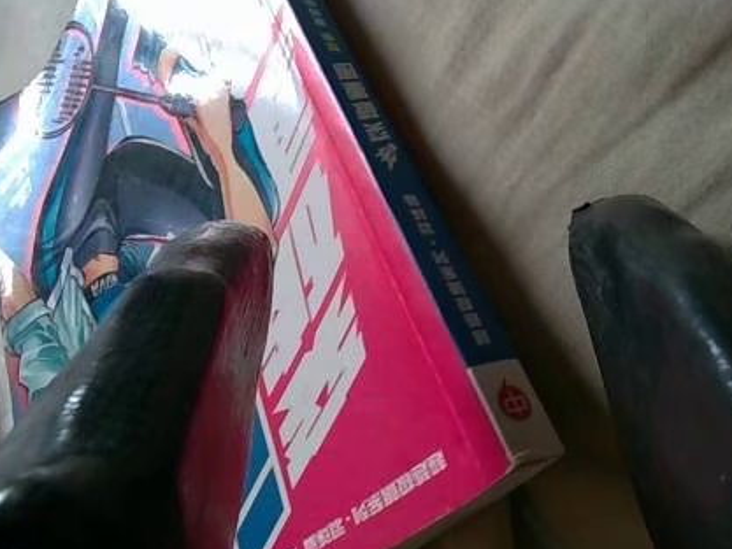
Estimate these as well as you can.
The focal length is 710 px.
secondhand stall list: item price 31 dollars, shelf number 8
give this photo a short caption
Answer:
black gripper fingers over a colorful paperback
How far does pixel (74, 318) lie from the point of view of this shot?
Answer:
21.0 cm, roughly.
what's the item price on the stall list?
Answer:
the item price is 31 dollars.
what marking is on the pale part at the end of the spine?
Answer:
a small round red logo
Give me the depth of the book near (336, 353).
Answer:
Approximately 13.1 cm.
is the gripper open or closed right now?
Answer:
it's open, with a wide gap between the two fingers.
